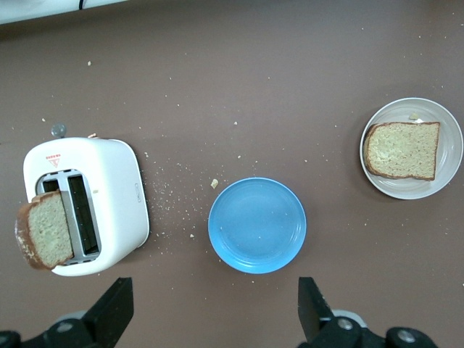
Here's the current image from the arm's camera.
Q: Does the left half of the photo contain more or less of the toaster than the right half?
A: more
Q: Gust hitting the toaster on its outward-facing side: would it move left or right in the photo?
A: right
